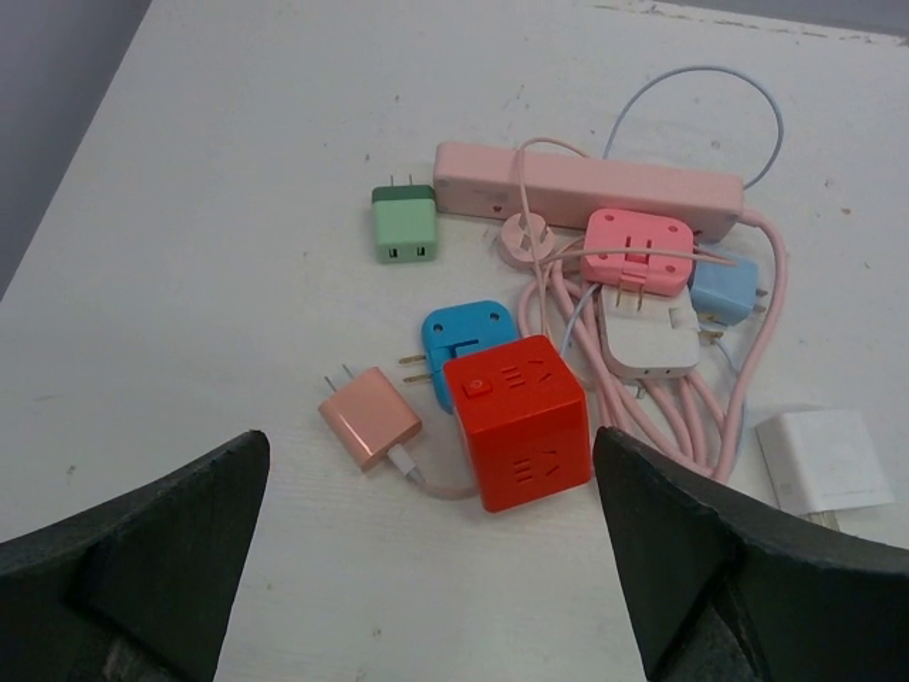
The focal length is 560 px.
Comparing distances from the fingertips to the pink adapter seen at column 651, row 273 and to the white adapter seen at column 818, row 451, the shorter one belongs to the pink adapter.
